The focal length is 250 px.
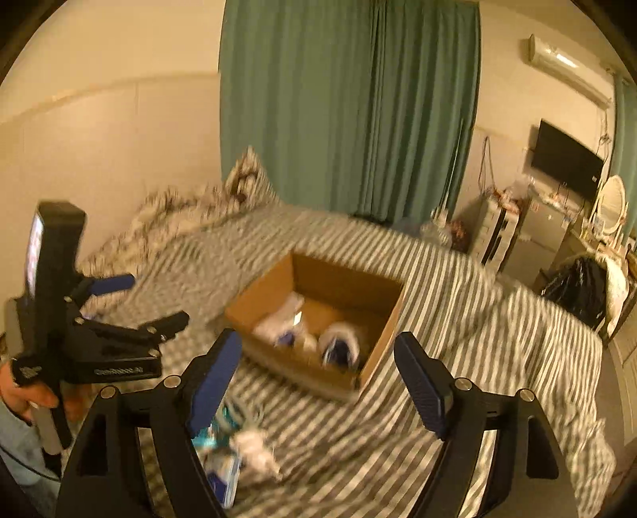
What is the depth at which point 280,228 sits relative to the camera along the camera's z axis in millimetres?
696

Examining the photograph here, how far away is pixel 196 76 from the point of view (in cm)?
56.4

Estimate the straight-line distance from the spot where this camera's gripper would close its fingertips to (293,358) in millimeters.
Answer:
183

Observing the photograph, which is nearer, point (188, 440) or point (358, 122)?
point (188, 440)

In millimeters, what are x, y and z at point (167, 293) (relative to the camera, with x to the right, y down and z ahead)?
(-295, 51, 416)

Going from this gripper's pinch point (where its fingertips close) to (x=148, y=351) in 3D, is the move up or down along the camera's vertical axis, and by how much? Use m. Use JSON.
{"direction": "down", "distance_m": 0.021}

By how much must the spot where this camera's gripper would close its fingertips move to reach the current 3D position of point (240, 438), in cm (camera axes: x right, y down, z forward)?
(-9.3, 16.5, 9.9)

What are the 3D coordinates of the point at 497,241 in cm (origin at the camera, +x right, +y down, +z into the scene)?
(128.6, -18.5, 142.2)

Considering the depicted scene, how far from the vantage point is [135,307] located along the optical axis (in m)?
0.349

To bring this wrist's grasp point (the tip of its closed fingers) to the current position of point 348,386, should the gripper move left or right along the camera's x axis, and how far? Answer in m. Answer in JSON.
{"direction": "right", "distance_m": 0.035}

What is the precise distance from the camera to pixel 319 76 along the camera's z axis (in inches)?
44.43

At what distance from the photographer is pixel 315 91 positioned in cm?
117.3

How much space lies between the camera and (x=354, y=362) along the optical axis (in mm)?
287

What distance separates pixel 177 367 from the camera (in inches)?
11.83

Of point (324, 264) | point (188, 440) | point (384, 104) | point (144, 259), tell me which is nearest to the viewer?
point (188, 440)

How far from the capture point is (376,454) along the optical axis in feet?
0.713

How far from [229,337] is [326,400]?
28.9 cm

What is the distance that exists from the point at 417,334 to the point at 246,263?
1.364 feet

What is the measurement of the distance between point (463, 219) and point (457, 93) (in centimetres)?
113.3

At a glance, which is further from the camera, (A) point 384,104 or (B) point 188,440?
(A) point 384,104

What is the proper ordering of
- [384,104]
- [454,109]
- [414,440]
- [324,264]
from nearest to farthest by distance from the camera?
[414,440], [324,264], [454,109], [384,104]

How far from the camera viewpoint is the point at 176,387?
68 millimetres

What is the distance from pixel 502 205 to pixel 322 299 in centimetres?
161.8

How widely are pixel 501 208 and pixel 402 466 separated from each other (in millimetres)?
1743

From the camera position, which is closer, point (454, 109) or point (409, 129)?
point (454, 109)

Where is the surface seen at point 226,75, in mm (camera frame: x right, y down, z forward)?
(-348, -728, 672)

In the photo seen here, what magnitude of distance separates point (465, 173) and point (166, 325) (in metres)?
2.236
